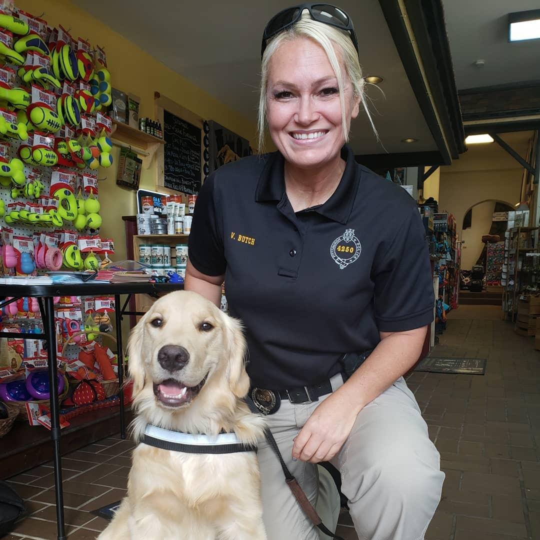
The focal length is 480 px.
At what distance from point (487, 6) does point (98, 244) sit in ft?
14.5

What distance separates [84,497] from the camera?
2488 mm

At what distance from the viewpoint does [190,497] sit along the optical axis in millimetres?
1311

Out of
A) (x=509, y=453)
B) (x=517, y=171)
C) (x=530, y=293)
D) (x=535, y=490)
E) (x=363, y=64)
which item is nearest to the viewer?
(x=535, y=490)

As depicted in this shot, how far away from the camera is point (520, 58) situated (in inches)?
236

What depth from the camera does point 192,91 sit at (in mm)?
5562

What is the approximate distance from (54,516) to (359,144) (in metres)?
6.51

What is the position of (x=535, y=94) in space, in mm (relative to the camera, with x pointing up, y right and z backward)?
(2625, 3961, -7102)

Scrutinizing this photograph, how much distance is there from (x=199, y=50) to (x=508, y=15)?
324 centimetres

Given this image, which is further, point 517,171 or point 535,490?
point 517,171

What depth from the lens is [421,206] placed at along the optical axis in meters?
8.16

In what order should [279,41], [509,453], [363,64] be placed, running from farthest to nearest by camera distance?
[363,64] > [509,453] > [279,41]

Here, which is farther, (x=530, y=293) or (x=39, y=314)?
(x=530, y=293)

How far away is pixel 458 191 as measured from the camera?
716 inches

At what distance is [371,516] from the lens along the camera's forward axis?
4.12 feet

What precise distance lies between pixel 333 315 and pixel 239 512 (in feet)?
2.07

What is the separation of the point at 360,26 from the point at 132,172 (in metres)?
2.43

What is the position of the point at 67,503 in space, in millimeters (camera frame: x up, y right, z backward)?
(-1188, -1030, -2416)

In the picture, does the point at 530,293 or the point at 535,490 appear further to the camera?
the point at 530,293

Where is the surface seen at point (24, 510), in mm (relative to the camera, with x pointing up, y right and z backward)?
(-1105, -1128, -2188)

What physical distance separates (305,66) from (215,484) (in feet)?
4.11

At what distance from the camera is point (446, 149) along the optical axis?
23.6 ft

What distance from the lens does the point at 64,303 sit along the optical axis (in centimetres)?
379
